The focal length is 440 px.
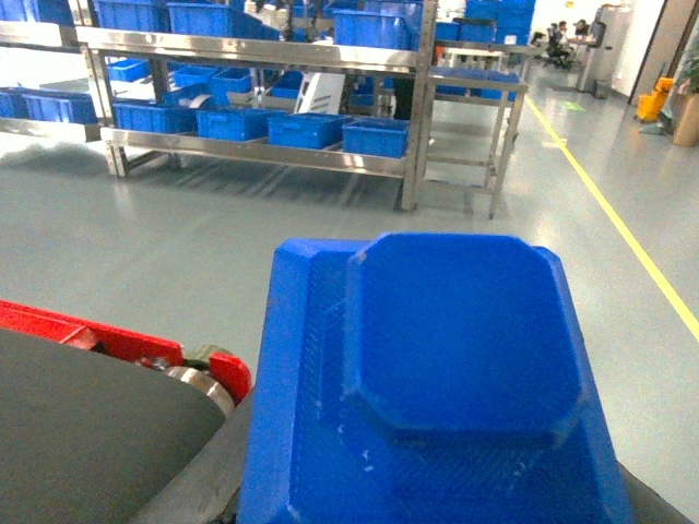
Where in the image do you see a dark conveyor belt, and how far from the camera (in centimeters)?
[76, 437], 33.1 centimeters

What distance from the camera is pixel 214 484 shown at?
68 mm

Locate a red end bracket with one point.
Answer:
[225,371]

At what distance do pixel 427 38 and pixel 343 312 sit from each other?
100.73 inches

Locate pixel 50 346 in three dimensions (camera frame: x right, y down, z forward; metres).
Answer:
(-0.289, 0.069, 0.410)

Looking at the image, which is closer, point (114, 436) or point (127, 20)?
point (114, 436)

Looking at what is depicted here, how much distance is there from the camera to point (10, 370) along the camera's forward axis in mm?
381

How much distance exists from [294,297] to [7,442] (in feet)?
1.23

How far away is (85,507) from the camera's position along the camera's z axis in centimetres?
29.3

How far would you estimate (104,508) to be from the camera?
0.30 m

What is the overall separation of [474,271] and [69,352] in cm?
45.1

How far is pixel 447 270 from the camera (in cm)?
6.4

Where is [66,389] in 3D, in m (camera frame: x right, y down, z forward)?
(-0.247, 0.098, 0.368)

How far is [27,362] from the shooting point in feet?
1.28

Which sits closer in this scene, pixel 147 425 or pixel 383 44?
pixel 147 425

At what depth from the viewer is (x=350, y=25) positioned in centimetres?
224.8

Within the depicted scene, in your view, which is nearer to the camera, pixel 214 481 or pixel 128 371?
pixel 214 481

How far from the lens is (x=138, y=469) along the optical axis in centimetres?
32.4

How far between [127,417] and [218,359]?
9.0cm
